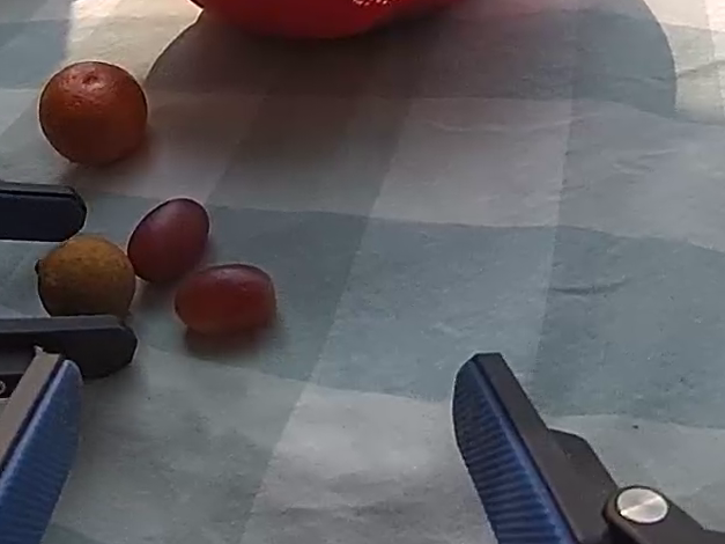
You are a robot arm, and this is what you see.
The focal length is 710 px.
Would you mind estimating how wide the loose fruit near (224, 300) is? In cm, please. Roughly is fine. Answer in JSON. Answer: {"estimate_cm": 2}
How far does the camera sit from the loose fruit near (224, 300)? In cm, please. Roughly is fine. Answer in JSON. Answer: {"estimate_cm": 17}
